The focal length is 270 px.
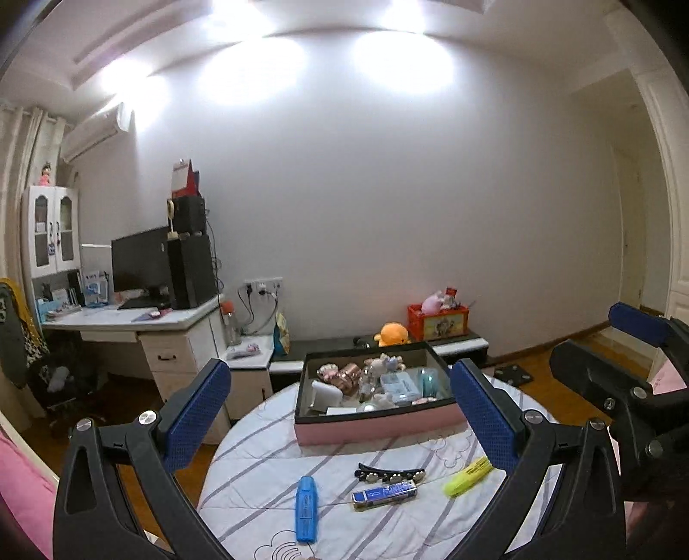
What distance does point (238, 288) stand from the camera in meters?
1.503

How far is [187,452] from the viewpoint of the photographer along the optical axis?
0.065 meters

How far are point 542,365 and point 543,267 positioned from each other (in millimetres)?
748

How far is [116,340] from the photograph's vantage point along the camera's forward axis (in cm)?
97.2

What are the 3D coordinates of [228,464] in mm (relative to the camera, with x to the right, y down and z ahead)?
(-161, 265, 299)

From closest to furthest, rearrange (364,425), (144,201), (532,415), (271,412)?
(532,415) < (364,425) < (271,412) < (144,201)

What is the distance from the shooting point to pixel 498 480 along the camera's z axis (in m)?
0.221

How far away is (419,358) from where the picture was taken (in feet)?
1.863

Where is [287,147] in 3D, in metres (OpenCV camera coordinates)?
(-0.296, -0.789, 1.385)

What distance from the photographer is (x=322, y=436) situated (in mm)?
352

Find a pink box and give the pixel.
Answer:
(379,424)

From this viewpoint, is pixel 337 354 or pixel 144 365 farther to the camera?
pixel 144 365

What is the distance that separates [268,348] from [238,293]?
39.1 cm

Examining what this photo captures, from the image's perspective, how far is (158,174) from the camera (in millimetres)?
1360

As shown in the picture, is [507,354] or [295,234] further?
[507,354]

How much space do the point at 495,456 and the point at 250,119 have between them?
1.758 metres

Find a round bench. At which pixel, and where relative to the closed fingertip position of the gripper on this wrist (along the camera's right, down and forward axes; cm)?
(259, 465), offset (-11.3, 22.6, 17.2)

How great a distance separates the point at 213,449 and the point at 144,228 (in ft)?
4.740

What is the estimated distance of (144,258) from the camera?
1.286m
